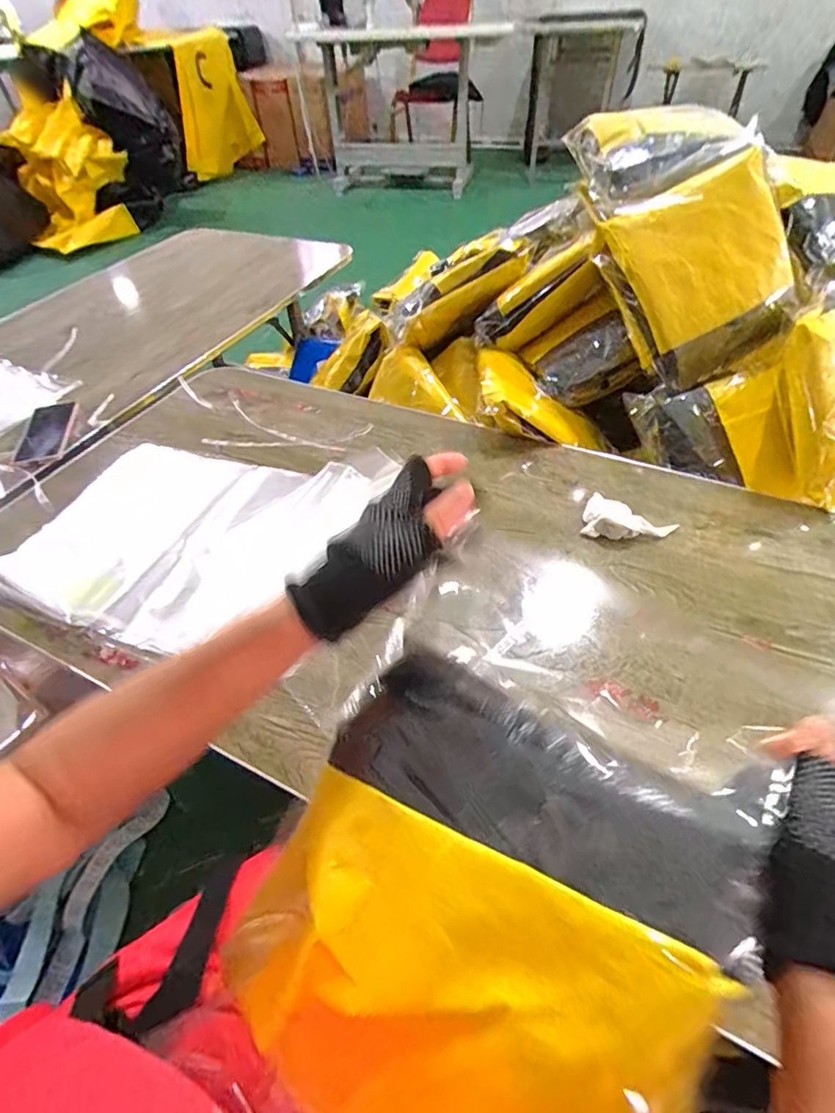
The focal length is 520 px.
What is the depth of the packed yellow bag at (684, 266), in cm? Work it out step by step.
Opposite edges: (619, 308), (784, 229)
Physical size ≈ 26.3 cm
Size in pixels = √((784 − 619)² + (308 − 229)²) = 183 px
Distance from the camera = focal length × physical size ÷ size in pixels = 520 × 26.3 ÷ 183 = 74.7 cm
